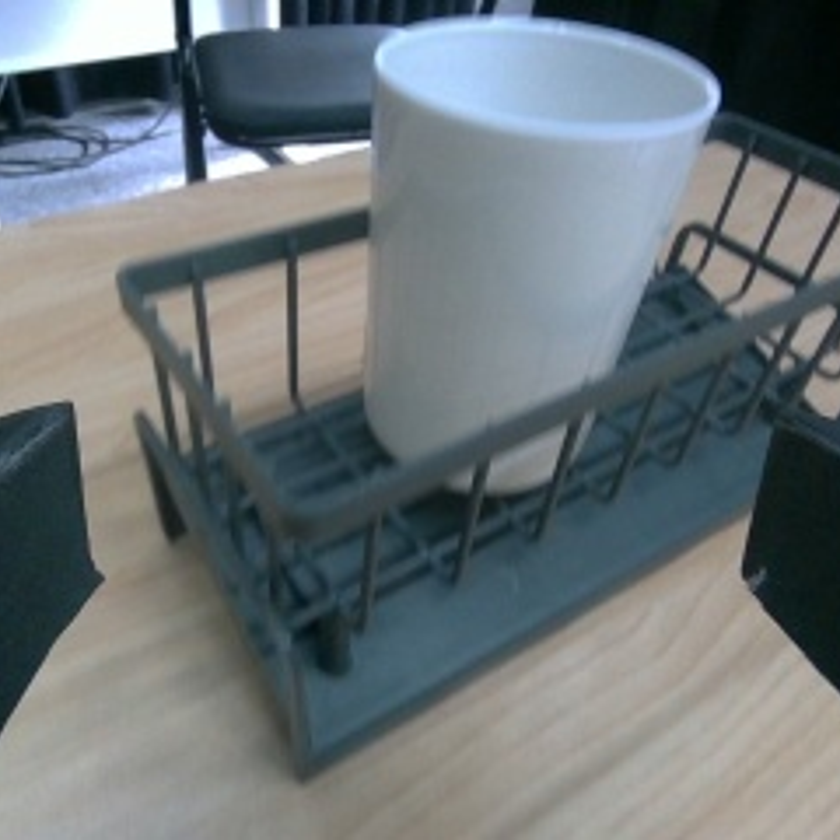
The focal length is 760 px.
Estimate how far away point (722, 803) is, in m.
0.195
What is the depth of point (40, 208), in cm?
162.5
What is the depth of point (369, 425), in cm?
21.7
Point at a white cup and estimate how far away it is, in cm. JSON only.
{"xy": [491, 264], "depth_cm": 15.6}
